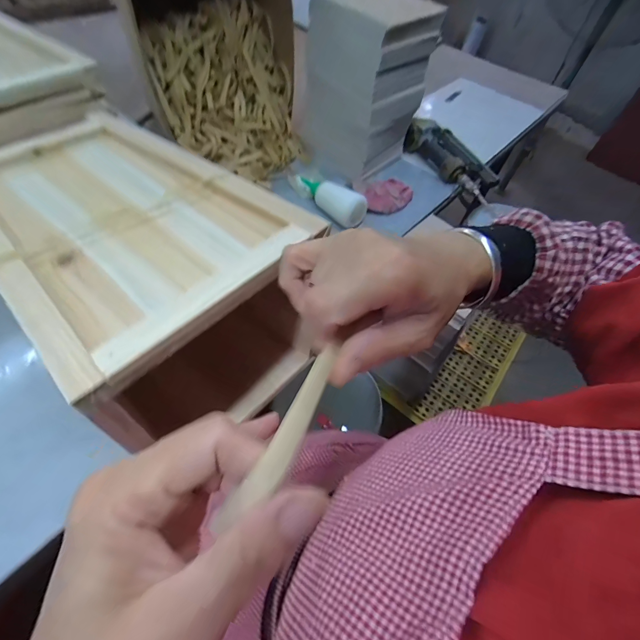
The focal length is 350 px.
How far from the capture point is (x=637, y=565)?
13.7 centimetres

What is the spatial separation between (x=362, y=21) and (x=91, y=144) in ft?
1.514

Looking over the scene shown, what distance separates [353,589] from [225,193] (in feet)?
1.116

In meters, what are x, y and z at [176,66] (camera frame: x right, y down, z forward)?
(-0.291, -0.514, 0.712)

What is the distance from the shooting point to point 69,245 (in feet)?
1.004

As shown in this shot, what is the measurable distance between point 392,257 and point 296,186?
620mm

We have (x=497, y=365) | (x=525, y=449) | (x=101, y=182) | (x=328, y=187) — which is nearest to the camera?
(x=525, y=449)

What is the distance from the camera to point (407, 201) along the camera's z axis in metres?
0.740

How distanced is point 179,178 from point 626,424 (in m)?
0.421

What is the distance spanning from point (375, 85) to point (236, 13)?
35.8 centimetres

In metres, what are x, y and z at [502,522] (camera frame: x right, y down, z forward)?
(0.094, 0.104, 0.180)

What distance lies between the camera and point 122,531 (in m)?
0.114

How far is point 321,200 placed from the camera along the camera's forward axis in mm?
685

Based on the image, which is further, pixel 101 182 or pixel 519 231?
pixel 101 182

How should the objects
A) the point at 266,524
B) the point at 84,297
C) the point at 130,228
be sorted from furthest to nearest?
the point at 130,228
the point at 84,297
the point at 266,524

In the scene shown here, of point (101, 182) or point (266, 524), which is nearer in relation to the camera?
point (266, 524)

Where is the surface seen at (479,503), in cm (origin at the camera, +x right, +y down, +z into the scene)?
(8.8, 10.2, 19.4)

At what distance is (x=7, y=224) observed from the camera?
31.6 cm

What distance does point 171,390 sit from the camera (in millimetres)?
431

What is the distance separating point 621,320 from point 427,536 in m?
0.208

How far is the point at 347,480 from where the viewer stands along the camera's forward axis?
0.274 metres

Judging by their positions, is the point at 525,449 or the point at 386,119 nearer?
the point at 525,449

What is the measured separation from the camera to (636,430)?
0.180 m
